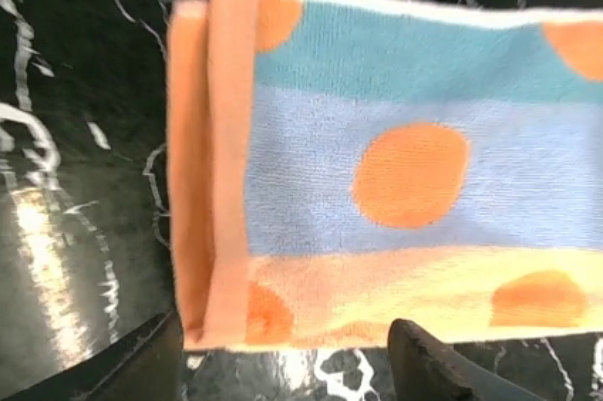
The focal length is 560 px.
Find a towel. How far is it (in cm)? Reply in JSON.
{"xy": [475, 174], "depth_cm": 20.9}
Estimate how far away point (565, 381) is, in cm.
26.7
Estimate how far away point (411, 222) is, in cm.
21.1
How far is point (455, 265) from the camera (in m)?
0.22
